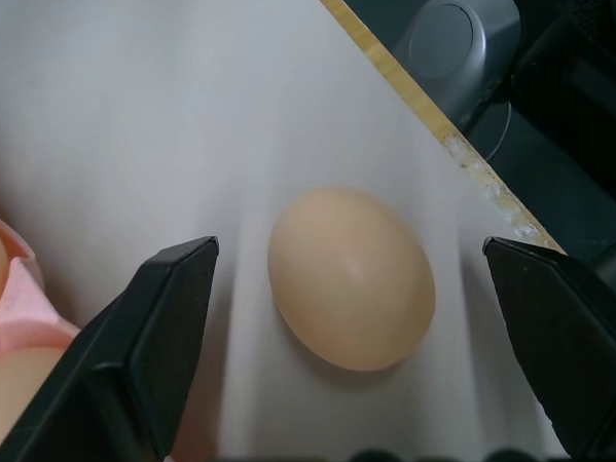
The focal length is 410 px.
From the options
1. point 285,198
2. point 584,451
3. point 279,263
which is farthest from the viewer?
point 285,198

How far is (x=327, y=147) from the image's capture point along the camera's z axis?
138 millimetres

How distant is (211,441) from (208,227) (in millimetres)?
62

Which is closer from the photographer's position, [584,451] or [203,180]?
[584,451]

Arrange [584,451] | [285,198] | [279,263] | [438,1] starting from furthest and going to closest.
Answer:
[438,1] → [285,198] → [279,263] → [584,451]

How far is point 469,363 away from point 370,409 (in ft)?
0.092

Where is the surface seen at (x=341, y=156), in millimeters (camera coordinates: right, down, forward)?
(11, -25, 136)

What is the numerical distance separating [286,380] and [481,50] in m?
0.291

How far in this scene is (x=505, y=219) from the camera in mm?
119

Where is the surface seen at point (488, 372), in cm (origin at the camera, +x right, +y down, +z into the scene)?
(4.6, 3.6, 10.2)

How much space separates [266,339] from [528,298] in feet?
0.219

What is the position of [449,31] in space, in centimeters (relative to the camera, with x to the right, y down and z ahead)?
(11.0, -15.5, 30.9)

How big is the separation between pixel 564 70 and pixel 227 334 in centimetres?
29.9

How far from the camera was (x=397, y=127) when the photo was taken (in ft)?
0.452

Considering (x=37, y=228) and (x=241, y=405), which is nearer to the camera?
(x=241, y=405)

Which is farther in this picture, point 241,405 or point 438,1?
point 438,1

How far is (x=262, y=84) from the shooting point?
154 mm

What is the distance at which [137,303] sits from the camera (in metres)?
0.067

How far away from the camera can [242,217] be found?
131 millimetres

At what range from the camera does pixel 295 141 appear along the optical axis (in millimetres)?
141

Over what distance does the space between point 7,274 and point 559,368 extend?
123mm

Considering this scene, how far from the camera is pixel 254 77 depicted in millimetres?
156

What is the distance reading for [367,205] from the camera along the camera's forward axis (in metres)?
0.095
